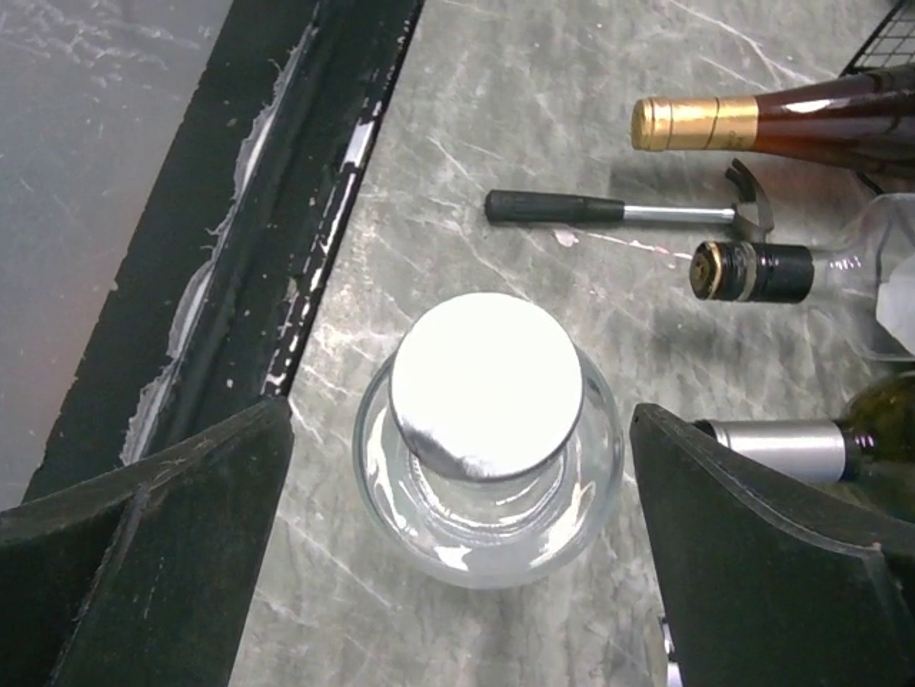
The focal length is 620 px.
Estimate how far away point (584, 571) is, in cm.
32.3
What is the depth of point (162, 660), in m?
0.092
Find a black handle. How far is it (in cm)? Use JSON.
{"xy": [509, 206], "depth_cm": 36.5}
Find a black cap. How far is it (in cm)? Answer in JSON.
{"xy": [762, 272], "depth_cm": 28.9}
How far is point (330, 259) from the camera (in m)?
0.369
